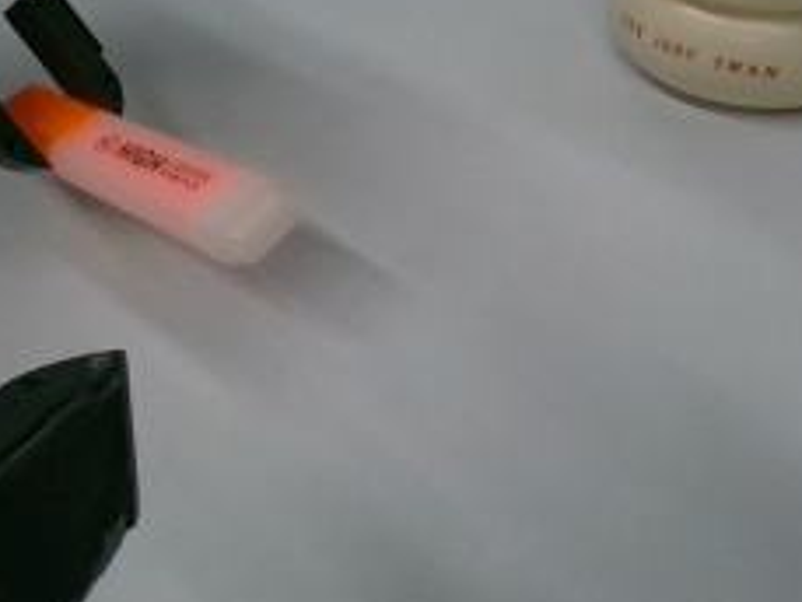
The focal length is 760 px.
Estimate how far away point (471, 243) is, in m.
0.218
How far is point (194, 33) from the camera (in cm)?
31.9
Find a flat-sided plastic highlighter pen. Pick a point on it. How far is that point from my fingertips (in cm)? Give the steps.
Where the fingertips would meet: pixel (479, 363), depth ≈ 11.2 cm
Flat-sided plastic highlighter pen: pixel (204, 201), depth ≈ 18.8 cm
Ahead = object depth - fingertip depth = 18.8 - 11.2 = 7.6 cm
Right of the fingertips ≈ -6.2 cm
Down from the fingertips ≈ -3.5 cm
Total distance = √(ahead² + right² + down²) = √(7.6² + (-6.2)² + (-3.5)²) = 10.4 cm
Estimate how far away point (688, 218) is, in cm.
21.0
